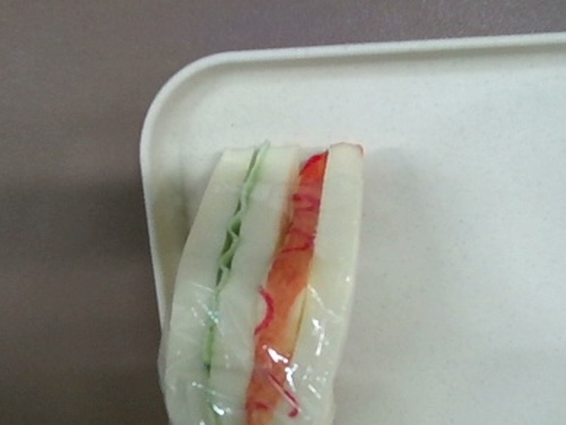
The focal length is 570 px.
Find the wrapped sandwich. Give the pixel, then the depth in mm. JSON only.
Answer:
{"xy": [271, 332], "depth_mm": 135}

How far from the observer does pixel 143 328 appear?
8.85 inches

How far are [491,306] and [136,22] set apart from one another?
0.164 metres

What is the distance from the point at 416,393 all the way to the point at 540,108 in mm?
115

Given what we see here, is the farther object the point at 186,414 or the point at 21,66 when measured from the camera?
the point at 21,66

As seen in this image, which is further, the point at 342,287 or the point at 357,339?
the point at 357,339

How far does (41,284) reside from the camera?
0.227 m

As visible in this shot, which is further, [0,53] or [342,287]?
[0,53]

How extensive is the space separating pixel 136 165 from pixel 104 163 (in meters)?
0.012

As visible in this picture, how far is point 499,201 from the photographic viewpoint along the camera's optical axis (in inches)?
7.86

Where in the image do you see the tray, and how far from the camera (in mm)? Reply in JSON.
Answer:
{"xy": [540, 242], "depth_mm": 200}

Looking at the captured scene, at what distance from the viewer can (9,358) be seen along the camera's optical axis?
23.3 centimetres

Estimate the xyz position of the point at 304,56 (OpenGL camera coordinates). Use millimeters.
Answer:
(8, 53, -198)

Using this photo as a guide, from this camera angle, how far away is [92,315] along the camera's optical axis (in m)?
0.226

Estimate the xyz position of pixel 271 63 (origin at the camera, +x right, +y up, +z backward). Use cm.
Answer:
(-0.4, 5.1, -20.2)

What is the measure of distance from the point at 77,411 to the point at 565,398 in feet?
0.648

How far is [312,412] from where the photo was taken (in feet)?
0.423

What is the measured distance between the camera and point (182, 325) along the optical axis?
140mm

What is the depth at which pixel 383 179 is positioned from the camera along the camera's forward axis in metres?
0.203
